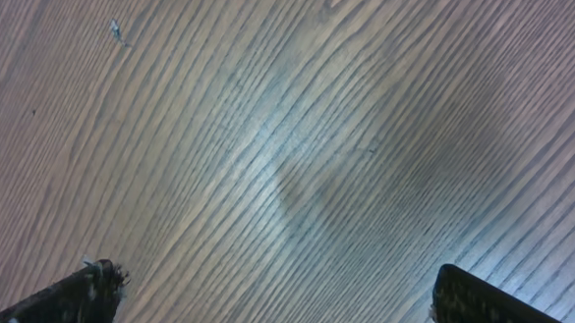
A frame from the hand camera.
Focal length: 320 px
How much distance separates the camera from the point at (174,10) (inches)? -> 9.3 in
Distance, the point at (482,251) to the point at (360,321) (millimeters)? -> 96 mm
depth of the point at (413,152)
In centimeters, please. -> 21.4 cm
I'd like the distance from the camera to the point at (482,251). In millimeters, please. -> 210 mm
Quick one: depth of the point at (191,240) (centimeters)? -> 24.9 cm
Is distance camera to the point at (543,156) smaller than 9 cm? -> no
